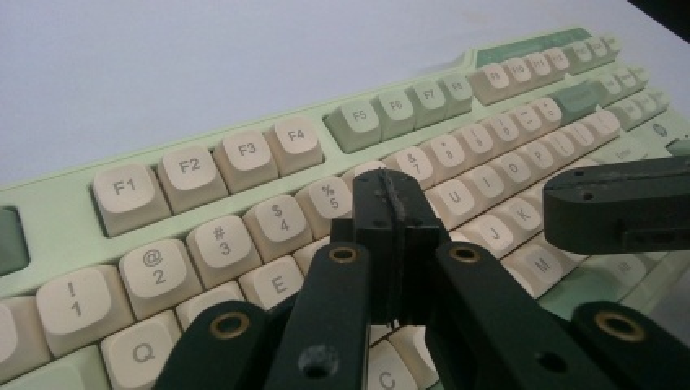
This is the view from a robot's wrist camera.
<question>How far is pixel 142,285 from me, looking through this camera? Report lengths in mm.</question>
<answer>Roughly 92 mm from the viewpoint.</answer>
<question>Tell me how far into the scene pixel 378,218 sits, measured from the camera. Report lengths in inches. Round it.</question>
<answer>Around 3 in.</answer>
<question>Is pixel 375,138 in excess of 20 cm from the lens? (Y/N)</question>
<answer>N</answer>
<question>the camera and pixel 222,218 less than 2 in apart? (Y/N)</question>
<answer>N</answer>
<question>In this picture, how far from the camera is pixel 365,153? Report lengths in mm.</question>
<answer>I'd estimate 143 mm.</answer>
